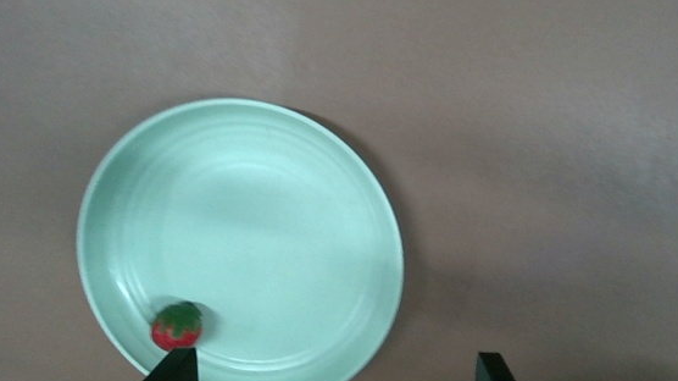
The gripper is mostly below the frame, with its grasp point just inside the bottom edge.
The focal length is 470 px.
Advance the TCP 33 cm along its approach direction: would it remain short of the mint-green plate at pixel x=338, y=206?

No.

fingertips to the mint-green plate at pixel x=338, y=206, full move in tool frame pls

0.8 cm to the left / 4.6 cm up / 13.5 cm forward.

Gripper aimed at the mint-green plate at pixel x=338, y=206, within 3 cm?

No.

